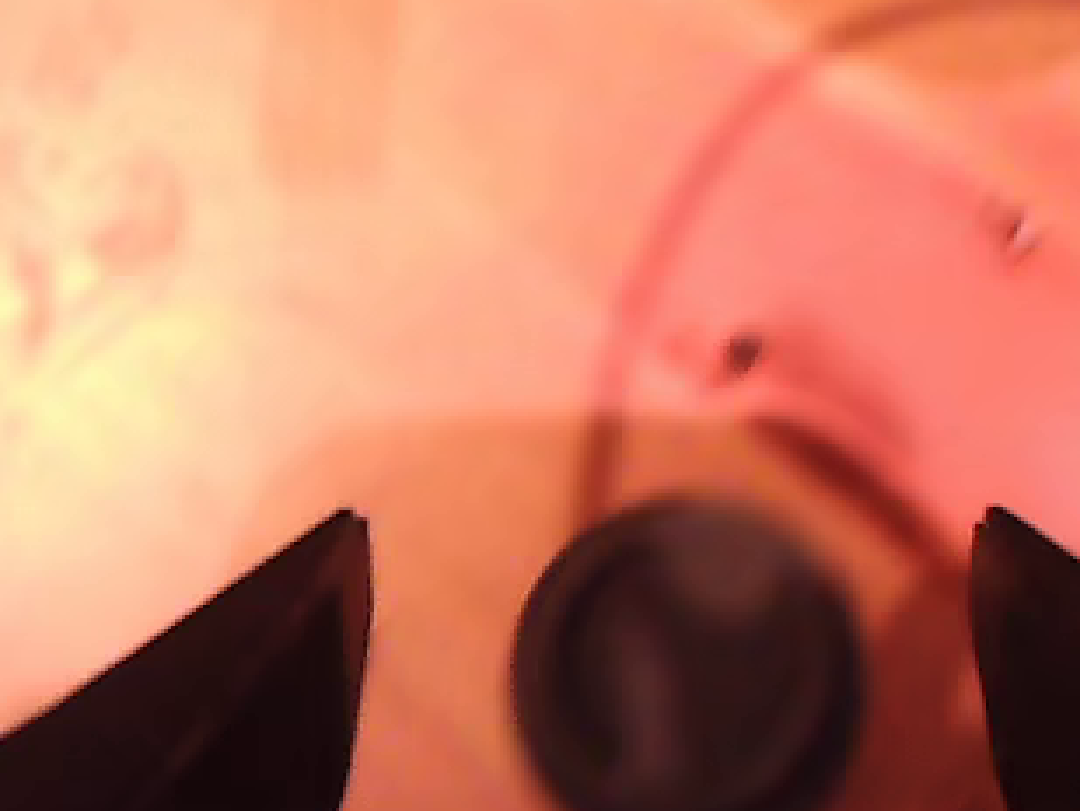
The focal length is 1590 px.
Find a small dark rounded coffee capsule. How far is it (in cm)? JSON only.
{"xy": [641, 718], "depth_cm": 18.8}
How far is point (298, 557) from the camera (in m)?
0.120
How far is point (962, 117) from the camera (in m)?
0.221
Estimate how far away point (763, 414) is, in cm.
20.4
